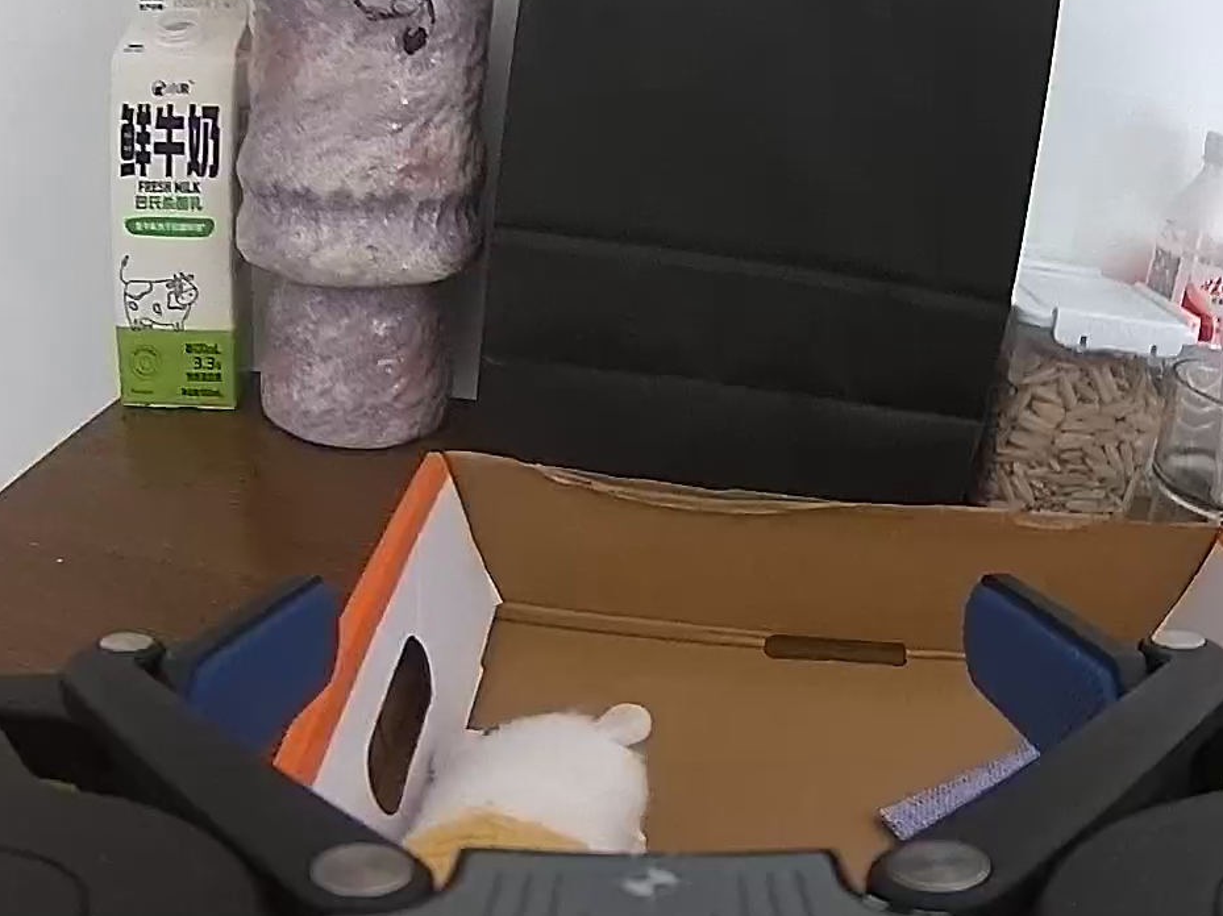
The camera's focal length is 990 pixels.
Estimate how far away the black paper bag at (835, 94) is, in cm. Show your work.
Actual size ≈ 25.1 cm
Endpoints: (513, 50), (1039, 123)
Apparent size = √((1039 − 513)² + (123 − 50)²) = 531 px
Depth = focal length × actual size ÷ apparent size = 990 × 25.1 ÷ 531 = 46.8 cm
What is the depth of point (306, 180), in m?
0.446
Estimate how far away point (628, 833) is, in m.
0.236
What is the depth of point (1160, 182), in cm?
55.3
